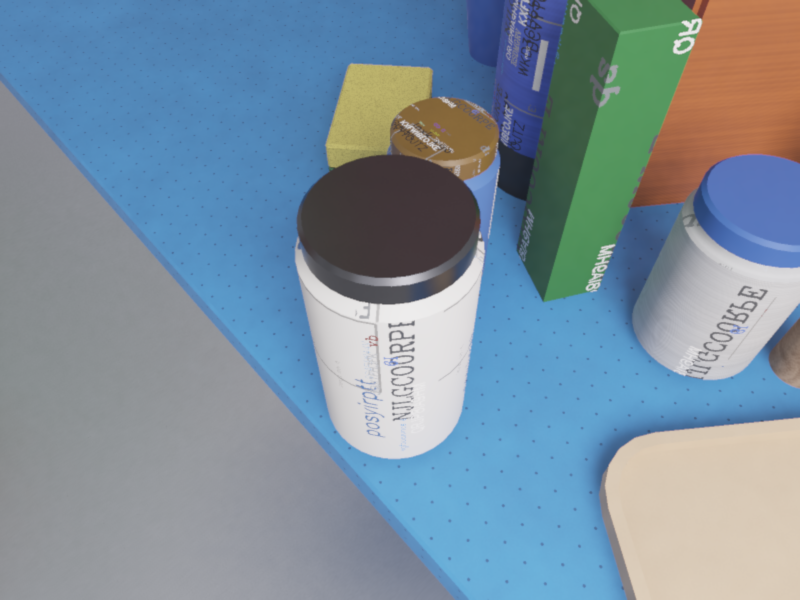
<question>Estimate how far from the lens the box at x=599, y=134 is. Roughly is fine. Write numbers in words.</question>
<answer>Two hundred ninety-five millimetres.</answer>
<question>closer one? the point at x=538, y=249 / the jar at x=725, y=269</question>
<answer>The jar at x=725, y=269.</answer>
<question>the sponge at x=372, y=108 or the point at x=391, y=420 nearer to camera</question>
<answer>The point at x=391, y=420.</answer>
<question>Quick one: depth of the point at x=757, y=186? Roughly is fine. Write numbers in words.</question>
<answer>Two hundred ninety-seven millimetres.</answer>
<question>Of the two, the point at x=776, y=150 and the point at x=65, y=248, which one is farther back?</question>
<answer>The point at x=65, y=248.</answer>
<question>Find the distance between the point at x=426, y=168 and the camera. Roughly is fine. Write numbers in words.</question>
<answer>Two hundred fifty-three millimetres.</answer>
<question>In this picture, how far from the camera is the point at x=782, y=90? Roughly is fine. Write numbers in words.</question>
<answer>Three hundred eighty-four millimetres.</answer>
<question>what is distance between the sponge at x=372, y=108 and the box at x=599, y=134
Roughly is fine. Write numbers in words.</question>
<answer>Two hundred thirty-one millimetres.</answer>
